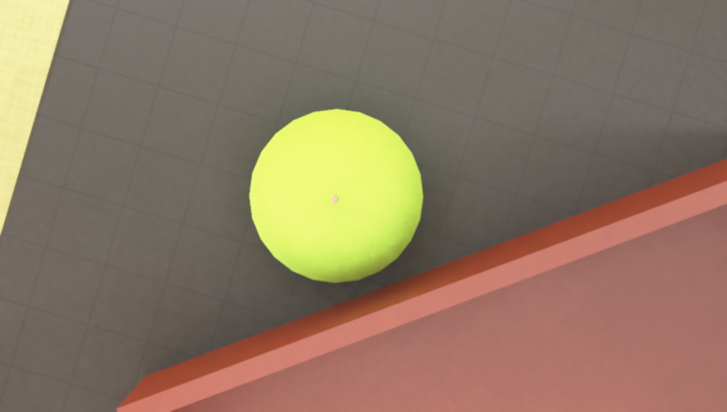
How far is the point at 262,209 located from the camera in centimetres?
59.2

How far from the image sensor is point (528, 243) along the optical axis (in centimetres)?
59.9

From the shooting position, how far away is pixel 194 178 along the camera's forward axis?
0.636 metres

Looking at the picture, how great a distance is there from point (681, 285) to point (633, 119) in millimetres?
64

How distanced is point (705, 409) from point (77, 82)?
0.263m

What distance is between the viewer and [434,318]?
63.5cm

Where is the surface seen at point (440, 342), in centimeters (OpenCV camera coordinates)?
(2.9, 5.1, 63.5)

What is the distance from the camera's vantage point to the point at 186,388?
0.564 metres

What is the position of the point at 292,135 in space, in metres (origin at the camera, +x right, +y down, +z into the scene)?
(-0.024, -0.024, 0.591)

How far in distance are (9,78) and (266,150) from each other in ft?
3.065

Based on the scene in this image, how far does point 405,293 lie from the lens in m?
0.585

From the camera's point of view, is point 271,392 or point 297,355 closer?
point 297,355

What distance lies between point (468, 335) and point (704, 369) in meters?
0.089

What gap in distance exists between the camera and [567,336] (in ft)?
2.084

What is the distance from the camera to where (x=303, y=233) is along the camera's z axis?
58.3 cm

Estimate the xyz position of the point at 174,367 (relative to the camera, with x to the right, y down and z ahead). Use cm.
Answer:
(-7.0, 5.9, 62.9)

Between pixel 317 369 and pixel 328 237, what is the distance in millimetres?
74

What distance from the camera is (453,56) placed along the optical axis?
0.634m

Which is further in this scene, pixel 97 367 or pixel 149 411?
pixel 97 367

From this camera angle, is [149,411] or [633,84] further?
[633,84]

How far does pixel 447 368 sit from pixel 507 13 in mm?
133
